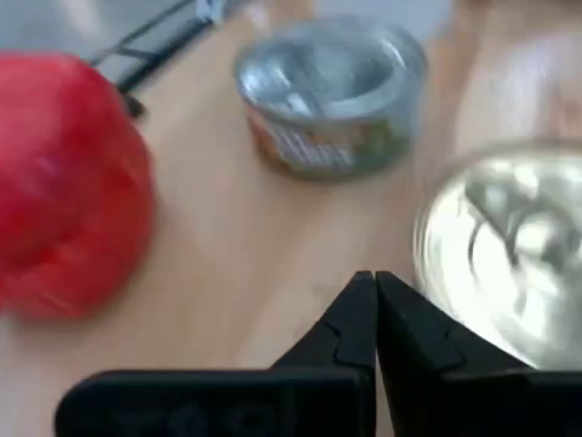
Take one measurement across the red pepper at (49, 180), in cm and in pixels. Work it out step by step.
Real span ≈ 8.3 cm
Opposite edges: (49, 55), (49, 318)
Span in pixels = 318 - 55 = 263 px
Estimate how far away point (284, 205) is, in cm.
16.6
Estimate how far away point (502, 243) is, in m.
0.139
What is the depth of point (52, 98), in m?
0.112
